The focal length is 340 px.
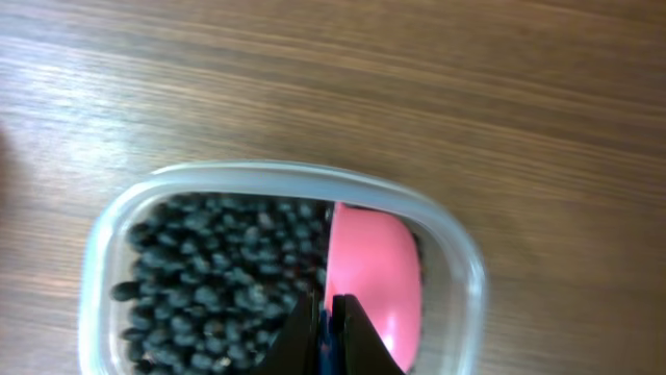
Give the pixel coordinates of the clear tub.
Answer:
[457, 250]

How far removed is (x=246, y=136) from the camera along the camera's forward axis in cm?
20.0

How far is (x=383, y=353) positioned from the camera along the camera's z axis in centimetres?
6.2

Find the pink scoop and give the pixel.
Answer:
(376, 276)

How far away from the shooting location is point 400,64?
0.20 meters

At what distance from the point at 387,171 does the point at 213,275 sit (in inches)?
4.40

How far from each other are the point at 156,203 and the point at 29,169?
0.411 feet

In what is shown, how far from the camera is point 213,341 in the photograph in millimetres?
150

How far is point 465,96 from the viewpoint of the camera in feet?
0.65

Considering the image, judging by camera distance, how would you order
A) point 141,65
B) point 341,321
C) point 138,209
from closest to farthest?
point 341,321 → point 138,209 → point 141,65

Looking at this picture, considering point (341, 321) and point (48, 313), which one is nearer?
point (341, 321)

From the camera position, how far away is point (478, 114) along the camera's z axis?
20.0 cm

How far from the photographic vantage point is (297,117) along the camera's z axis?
20.0cm

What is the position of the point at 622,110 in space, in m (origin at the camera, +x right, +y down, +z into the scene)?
(0.175, -0.045, 0.200)

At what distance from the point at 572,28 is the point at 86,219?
31.2 centimetres

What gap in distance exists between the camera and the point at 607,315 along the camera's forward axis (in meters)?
0.21

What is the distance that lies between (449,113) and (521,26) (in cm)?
6.6

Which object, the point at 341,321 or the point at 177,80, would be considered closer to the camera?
the point at 341,321

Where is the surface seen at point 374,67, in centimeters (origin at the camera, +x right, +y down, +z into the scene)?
(2.6, -7.0, 19.8)
